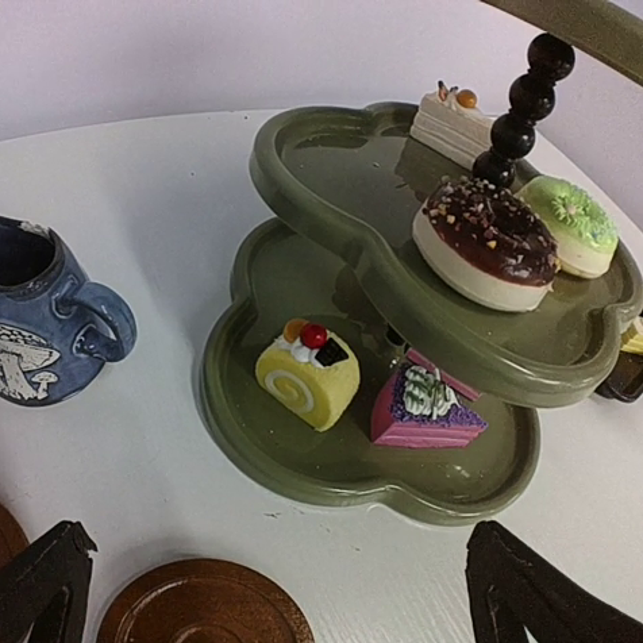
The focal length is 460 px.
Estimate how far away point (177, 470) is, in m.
0.250
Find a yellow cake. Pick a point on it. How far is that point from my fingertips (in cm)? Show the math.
Where the fingertips would meet: at (281, 554), depth ≈ 9.3 cm
Yellow cake: at (308, 370), depth ≈ 25.2 cm
Forward = object depth - fingertip depth = 25.2 - 9.3 = 15.9 cm
Right of the fingertips ≈ 1.5 cm
Down from the fingertips ≈ -2.3 cm
Total distance = √(forward² + right² + down²) = √(15.9² + 1.5² + (-2.3)²) = 16.1 cm
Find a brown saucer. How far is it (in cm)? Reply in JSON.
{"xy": [203, 601], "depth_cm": 19.9}
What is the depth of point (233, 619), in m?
0.198
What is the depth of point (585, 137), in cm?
70.8
